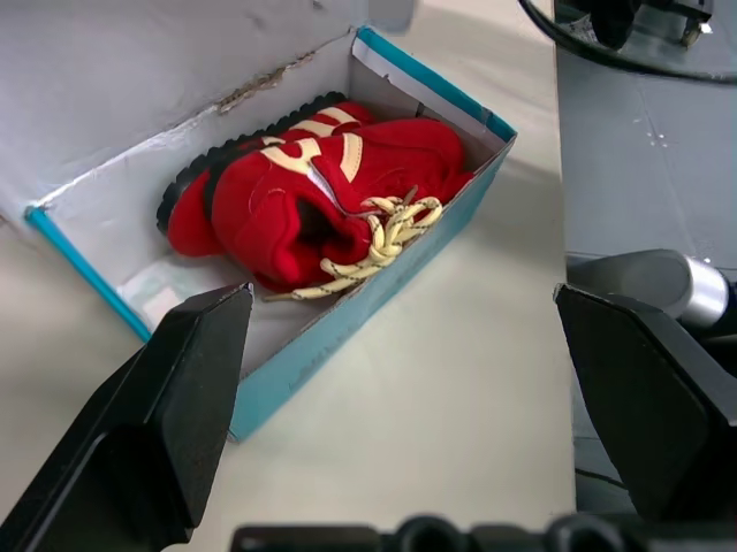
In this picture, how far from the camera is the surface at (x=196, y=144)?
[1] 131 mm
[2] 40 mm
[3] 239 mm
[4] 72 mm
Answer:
3
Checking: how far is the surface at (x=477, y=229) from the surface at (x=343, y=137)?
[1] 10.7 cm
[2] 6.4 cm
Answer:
1
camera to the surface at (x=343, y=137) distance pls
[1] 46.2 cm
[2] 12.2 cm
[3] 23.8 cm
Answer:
3
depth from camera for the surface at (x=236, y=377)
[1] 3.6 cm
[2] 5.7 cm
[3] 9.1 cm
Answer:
3
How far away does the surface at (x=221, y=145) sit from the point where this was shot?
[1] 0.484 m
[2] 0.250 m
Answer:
2
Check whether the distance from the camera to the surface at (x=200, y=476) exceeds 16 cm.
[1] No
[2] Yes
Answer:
1
